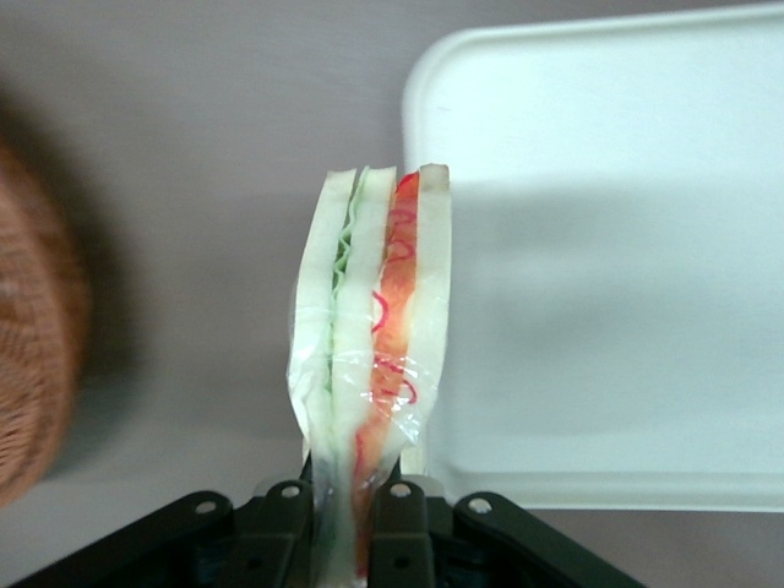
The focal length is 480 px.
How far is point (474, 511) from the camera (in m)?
0.106
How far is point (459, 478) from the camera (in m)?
0.302
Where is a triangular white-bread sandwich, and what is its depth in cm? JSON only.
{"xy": [371, 305], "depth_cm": 13.0}
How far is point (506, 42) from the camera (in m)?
0.219
